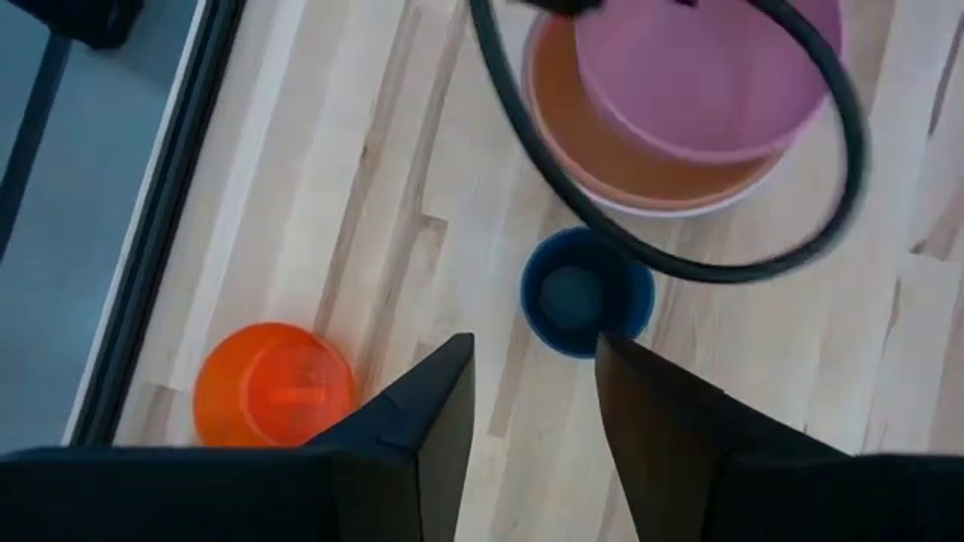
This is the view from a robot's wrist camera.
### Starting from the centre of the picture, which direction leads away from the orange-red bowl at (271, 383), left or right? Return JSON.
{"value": "right"}

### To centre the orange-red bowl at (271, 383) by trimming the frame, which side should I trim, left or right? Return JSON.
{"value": "right"}

